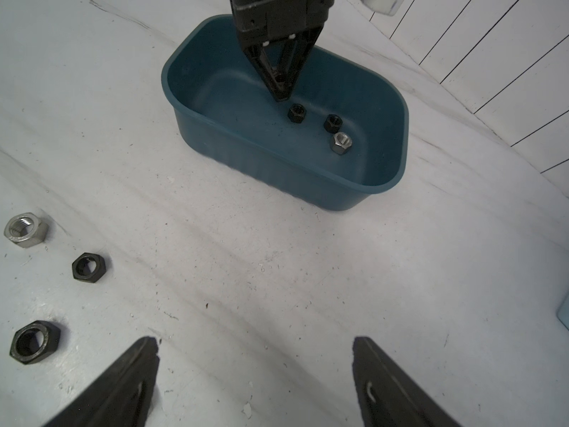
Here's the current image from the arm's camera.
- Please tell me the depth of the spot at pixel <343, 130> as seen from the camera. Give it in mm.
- Roughly 338 mm from the viewpoint.
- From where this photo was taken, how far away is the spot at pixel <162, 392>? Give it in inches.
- Roughly 6.5 in from the viewpoint.
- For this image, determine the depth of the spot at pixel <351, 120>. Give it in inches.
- 13.4 in or so.
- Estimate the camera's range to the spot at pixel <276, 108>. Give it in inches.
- That's 12.7 in.
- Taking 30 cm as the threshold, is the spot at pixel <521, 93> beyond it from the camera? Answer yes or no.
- yes
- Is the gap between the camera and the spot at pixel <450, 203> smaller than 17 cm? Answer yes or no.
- no
